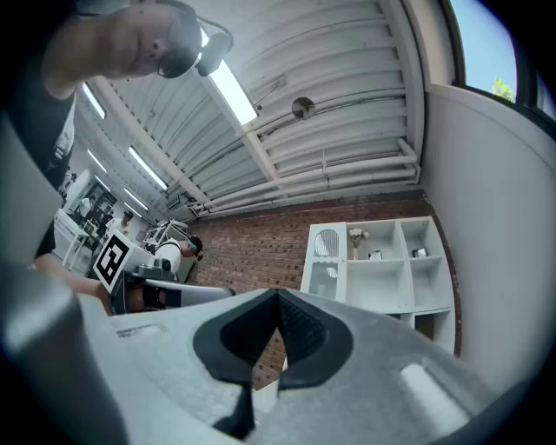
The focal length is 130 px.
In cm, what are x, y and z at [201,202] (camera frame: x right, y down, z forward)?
(-197.1, -48.8, 307.3)

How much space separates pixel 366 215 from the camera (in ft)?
4.38

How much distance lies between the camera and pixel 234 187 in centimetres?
265.1

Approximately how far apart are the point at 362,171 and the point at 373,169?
134 mm

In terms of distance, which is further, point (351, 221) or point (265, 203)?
point (265, 203)

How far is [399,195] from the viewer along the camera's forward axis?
1.25 m

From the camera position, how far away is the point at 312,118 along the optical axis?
4.265 ft

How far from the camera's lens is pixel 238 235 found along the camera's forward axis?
86.18 inches

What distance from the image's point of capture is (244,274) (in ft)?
5.33

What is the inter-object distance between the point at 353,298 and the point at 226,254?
187.4 centimetres

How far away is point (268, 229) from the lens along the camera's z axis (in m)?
1.94

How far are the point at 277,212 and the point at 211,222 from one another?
1.88 meters

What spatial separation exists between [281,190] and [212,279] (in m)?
1.73

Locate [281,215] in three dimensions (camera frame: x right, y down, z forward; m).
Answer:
(0.048, -0.078, 1.995)

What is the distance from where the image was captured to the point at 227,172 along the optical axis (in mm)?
2361

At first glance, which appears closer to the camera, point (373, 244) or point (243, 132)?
point (373, 244)

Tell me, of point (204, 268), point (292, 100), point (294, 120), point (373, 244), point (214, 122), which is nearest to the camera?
point (373, 244)

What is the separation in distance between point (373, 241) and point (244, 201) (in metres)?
1.94

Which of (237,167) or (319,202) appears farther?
(237,167)

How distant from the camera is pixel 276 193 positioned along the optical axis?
1.88 metres

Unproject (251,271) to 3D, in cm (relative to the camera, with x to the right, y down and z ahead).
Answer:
(-35.0, 65.0, 160.5)

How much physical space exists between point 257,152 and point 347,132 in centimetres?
117.8

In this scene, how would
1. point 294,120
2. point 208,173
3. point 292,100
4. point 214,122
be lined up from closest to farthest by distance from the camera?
point 292,100 < point 294,120 < point 214,122 < point 208,173
